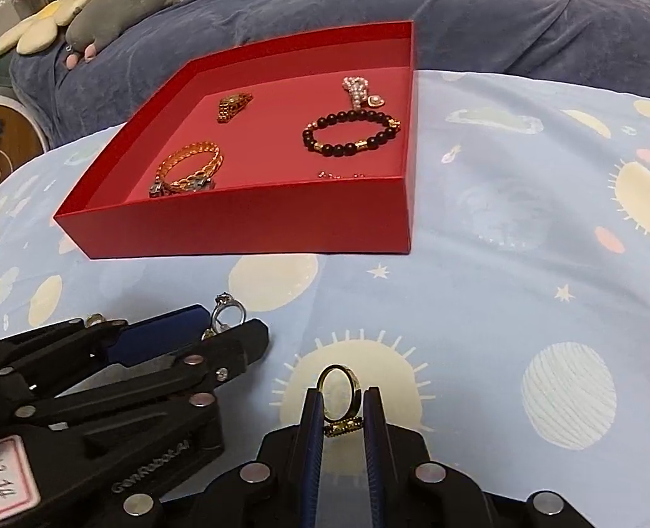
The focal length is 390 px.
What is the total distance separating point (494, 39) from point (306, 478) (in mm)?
788

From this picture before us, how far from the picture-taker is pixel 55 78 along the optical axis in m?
0.908

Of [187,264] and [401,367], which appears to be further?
[187,264]

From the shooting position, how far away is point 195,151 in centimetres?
31.2

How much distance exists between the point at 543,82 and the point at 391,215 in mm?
256

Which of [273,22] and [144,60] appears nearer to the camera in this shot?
[273,22]

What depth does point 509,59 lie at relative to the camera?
2.012 ft

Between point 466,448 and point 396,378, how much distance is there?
42 mm

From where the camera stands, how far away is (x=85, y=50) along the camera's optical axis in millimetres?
897

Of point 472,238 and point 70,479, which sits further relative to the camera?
point 472,238

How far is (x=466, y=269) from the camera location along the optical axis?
0.181m

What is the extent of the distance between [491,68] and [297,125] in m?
0.553

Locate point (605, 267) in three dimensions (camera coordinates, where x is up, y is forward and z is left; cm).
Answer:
(0.2, 15.9, -14.3)

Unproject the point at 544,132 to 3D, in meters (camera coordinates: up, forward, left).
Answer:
(0.099, 0.233, -0.155)

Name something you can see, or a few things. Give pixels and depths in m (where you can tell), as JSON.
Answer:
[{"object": "gold ring", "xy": [340, 394]}, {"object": "desk", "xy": [561, 281], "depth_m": 0.162}]

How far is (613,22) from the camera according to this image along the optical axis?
487 millimetres

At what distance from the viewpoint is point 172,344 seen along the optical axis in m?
0.174

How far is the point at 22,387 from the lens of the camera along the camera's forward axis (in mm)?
97
